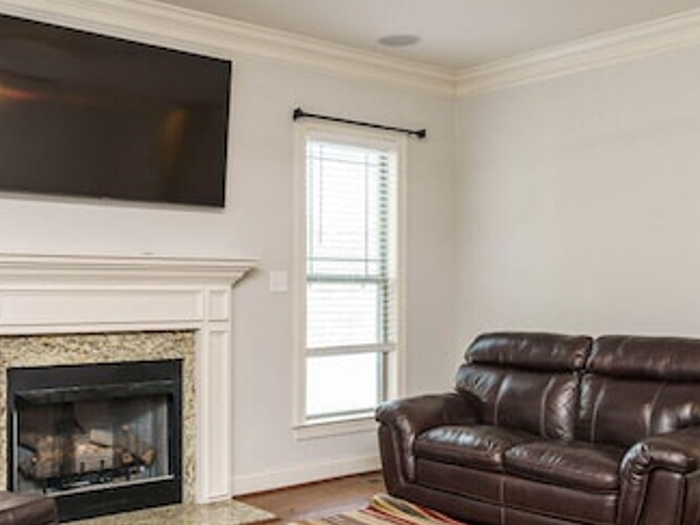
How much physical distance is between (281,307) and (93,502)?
159 cm

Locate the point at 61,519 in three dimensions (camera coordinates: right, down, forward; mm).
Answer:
(-1468, 1308, 4164)

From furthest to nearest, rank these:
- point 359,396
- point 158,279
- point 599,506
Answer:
point 359,396 > point 158,279 > point 599,506

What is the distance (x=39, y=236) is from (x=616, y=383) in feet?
10.1

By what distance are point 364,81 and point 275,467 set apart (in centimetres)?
257

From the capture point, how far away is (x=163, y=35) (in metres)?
4.62

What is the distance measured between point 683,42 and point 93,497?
412 cm

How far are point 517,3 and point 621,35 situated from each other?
2.91ft

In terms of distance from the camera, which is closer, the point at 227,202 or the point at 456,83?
the point at 227,202

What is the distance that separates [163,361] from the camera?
4.59 meters

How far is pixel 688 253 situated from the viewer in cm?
488

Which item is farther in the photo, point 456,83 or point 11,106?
point 456,83

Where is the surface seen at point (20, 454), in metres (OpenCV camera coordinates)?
(-1.66, 0.97, 4.13)

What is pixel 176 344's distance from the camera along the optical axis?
15.2 feet

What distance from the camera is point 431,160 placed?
237 inches

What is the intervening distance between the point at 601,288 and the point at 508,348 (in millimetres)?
762

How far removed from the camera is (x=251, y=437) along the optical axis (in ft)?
16.3

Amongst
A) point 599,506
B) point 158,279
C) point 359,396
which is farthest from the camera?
point 359,396

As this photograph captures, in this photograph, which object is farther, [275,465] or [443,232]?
[443,232]

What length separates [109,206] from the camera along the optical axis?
14.5 feet

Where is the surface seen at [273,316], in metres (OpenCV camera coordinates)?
(-0.47, 0.33, 5.10)

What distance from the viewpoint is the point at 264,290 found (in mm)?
5062

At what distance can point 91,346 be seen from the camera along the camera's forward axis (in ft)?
14.1
